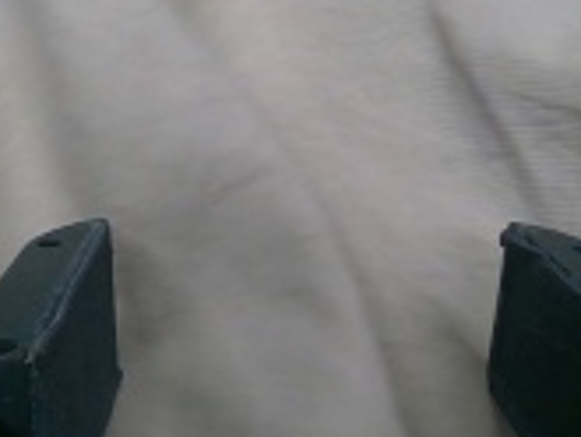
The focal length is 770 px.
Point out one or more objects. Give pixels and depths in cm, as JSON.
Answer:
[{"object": "fabric", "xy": [343, 47], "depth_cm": 17.0}]

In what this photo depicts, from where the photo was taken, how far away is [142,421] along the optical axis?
131 mm

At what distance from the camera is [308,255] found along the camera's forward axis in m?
0.151

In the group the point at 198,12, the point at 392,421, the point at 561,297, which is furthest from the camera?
the point at 198,12

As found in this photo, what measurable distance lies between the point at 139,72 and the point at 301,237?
0.049 meters

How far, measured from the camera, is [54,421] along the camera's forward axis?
7.8 cm

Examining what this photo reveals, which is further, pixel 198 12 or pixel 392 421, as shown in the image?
pixel 198 12

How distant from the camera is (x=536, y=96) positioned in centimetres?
16.4

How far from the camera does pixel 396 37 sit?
0.170 meters

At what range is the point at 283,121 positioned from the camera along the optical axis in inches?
6.39

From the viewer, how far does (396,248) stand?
0.150 metres

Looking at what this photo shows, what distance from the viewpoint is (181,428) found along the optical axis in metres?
0.131

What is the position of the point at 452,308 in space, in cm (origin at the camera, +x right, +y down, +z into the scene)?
(2.9, 1.6, 13.9)

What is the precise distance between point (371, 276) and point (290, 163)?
0.029 meters

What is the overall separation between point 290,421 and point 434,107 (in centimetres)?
7.3

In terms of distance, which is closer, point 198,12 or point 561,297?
point 561,297

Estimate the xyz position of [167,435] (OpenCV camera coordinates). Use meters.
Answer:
(-0.021, 0.037, 0.130)

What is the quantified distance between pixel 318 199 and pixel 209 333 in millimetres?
36
